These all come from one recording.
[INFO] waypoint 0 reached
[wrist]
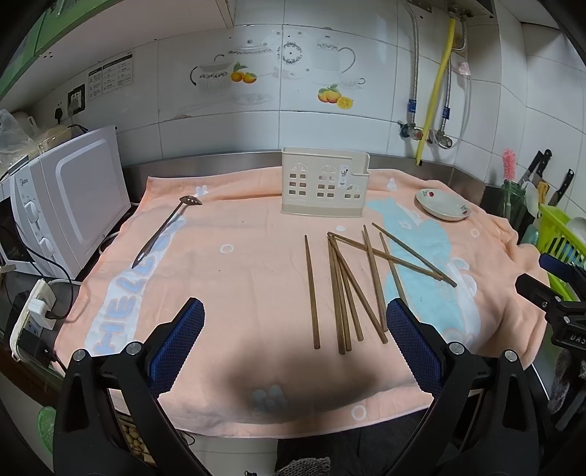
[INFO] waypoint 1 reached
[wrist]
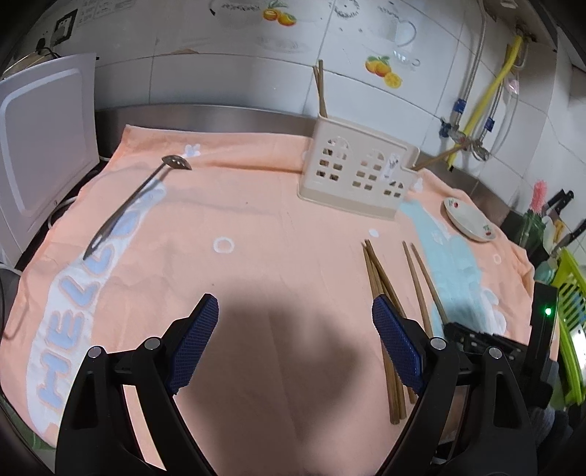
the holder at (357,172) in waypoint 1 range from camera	34.2cm
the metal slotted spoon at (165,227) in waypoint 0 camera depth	42.3cm
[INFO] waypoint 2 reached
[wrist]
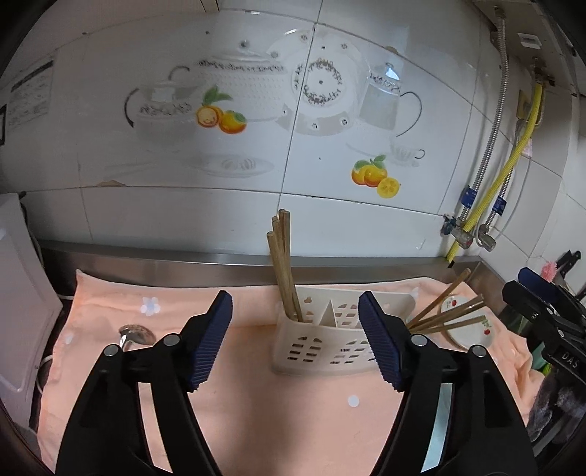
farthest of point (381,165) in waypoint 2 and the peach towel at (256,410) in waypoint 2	Point (381,165) in waypoint 2
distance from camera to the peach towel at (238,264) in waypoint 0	36.5cm
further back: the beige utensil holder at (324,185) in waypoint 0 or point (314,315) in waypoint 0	The beige utensil holder at (324,185) in waypoint 0
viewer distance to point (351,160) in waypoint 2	31.0cm
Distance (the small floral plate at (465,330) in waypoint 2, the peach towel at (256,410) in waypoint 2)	51.3cm
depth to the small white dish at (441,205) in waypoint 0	59.6cm
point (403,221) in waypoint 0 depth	52.0cm
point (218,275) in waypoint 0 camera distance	34.0cm
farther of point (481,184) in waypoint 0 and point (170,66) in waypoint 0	Point (481,184) in waypoint 0
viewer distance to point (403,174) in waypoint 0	63.3cm
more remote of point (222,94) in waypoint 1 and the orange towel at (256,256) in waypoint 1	Point (222,94) in waypoint 1
